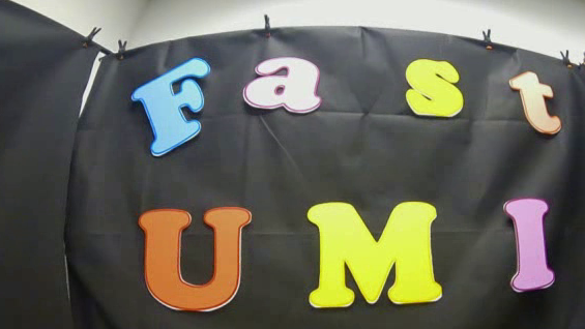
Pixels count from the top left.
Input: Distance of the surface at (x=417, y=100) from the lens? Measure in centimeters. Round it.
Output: 85 cm.
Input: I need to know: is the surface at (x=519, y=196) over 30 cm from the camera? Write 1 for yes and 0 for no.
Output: 1
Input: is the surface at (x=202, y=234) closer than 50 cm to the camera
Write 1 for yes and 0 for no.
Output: 0
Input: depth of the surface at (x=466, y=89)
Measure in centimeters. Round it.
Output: 86 cm.
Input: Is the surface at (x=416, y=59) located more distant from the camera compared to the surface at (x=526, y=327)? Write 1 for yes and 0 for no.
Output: 1
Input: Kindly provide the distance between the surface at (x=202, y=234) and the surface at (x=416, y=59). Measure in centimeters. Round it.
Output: 81 cm.
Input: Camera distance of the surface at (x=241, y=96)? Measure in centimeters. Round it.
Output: 90 cm.
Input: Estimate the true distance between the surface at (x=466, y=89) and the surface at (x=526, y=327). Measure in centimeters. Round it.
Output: 77 cm.
